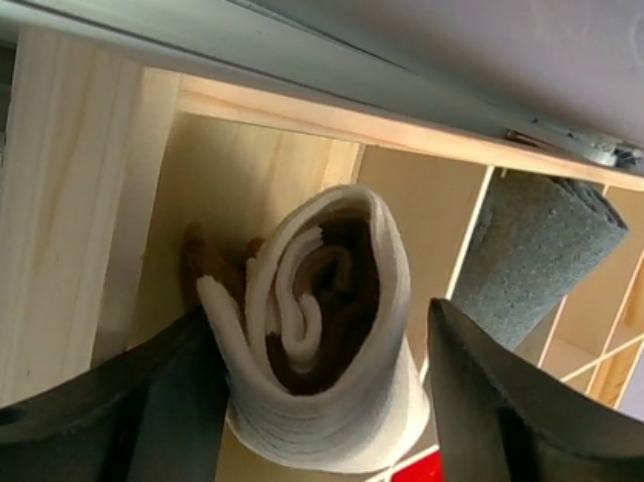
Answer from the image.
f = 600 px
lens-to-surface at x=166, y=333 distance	116 mm
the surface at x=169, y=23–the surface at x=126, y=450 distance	142 mm
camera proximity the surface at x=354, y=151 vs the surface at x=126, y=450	The surface at x=126, y=450
